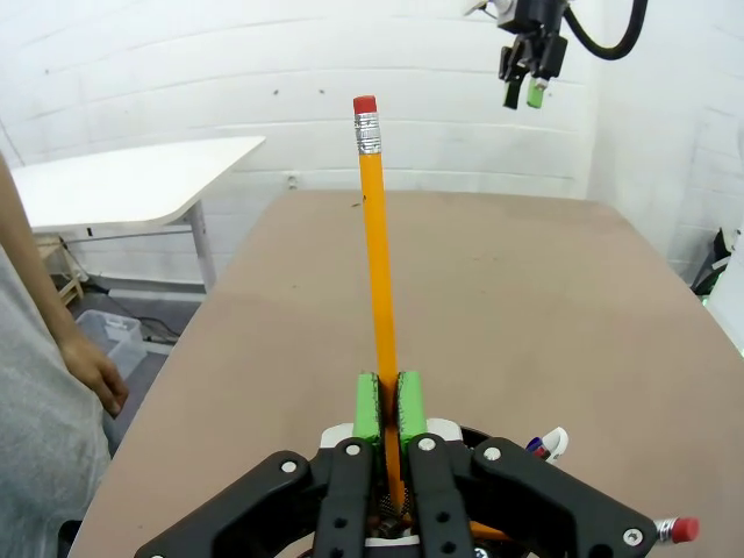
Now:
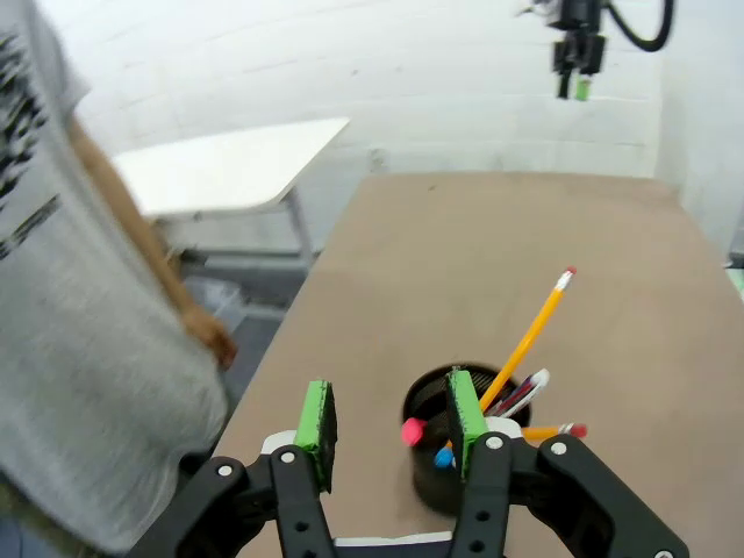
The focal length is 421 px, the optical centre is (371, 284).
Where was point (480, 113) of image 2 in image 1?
[403, 141]
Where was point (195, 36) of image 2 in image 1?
[117, 45]
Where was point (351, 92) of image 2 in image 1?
[270, 114]
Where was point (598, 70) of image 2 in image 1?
[556, 74]
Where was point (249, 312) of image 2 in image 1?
[149, 351]
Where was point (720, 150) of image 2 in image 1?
[650, 182]
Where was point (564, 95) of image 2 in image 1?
[512, 104]
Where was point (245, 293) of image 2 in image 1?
[145, 331]
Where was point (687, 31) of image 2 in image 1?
[624, 63]
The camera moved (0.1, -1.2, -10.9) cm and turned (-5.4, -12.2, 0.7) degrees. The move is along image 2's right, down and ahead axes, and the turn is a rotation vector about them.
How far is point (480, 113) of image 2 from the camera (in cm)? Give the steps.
In image 1: (403, 141)
Lens distortion: too large to triangulate
Depth by eye ≈ 150.7 cm
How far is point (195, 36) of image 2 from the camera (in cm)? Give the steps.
In image 1: (117, 45)
Lens distortion: too large to triangulate
Depth by eye ≈ 148.5 cm
